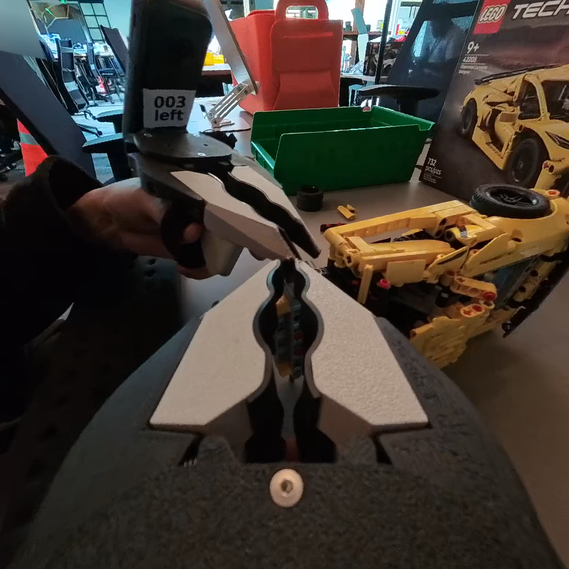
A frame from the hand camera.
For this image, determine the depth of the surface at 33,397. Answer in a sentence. The surface at 33,397 lies at roughly 197 mm from the camera.
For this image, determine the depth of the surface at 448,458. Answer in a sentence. The surface at 448,458 lies at roughly 55 mm from the camera.
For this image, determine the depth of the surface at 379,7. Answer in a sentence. The surface at 379,7 lies at roughly 4189 mm from the camera.
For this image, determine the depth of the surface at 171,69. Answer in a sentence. The surface at 171,69 lies at roughly 195 mm from the camera.
